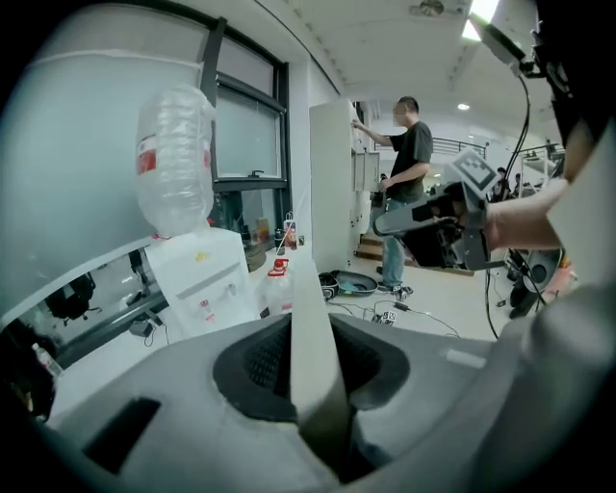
Checking the surface at (177, 249) against the surface at (245, 189), the one with less depth is the surface at (177, 249).
The depth of the surface at (198, 175) is 359mm.
The range from the camera to the surface at (179, 298) is 325mm.
The camera sees the surface at (312, 176) at a depth of 1431mm.
The estimated distance from the surface at (312, 176) to the surface at (364, 223) is 1296mm.
